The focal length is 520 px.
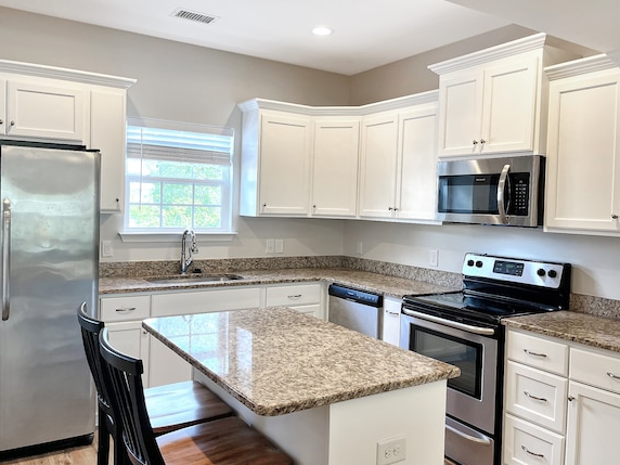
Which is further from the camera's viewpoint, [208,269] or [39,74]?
[208,269]

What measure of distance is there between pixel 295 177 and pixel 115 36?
1.71 meters

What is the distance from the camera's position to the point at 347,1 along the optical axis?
3137 millimetres

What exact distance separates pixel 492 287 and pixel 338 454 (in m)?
2.19

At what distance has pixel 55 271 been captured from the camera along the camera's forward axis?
2.91 meters

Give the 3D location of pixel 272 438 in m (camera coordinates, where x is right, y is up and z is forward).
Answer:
(-0.13, -0.73, 1.83)

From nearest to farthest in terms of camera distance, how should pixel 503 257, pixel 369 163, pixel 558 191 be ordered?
pixel 558 191
pixel 503 257
pixel 369 163

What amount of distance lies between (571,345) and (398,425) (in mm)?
1241

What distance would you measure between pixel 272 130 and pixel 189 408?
2592 millimetres

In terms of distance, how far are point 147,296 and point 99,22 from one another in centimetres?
196

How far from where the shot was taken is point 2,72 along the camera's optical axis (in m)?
3.06

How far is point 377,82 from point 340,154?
2.65ft

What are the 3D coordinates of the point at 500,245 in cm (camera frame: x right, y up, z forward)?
(126, -9, 347)

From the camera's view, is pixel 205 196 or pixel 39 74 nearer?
pixel 39 74

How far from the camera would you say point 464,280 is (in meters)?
3.62

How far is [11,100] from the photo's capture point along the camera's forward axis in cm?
307

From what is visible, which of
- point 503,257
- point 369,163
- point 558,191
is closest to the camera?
point 558,191

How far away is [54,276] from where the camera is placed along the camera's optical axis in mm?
2908

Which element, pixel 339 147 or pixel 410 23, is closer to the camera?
pixel 410 23

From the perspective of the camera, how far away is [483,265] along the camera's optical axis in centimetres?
350

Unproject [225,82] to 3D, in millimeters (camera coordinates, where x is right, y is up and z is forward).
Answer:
(-690, 1229, 4221)

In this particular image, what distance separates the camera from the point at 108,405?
1.72 m

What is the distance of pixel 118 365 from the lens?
4.50ft
